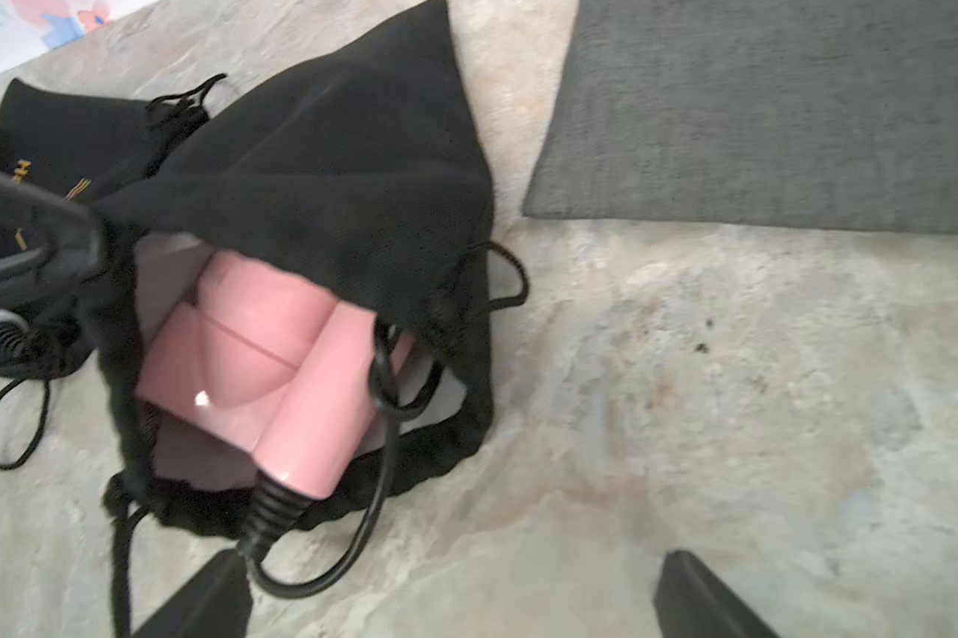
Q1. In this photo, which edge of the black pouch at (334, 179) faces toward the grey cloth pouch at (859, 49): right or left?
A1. right

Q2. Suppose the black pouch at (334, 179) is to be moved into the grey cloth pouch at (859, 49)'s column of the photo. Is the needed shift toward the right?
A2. yes

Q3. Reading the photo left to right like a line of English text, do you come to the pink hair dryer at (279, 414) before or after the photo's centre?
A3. before

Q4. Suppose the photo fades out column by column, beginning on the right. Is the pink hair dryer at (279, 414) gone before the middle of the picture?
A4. no

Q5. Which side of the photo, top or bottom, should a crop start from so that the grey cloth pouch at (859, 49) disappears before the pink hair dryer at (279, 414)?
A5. top

